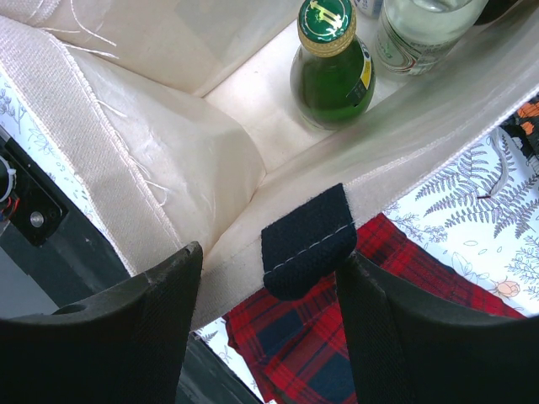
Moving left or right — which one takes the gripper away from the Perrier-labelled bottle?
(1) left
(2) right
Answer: 1
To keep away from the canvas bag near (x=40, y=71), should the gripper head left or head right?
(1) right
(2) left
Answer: 1
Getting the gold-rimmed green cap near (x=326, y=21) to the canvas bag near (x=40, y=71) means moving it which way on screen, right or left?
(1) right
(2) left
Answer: 2
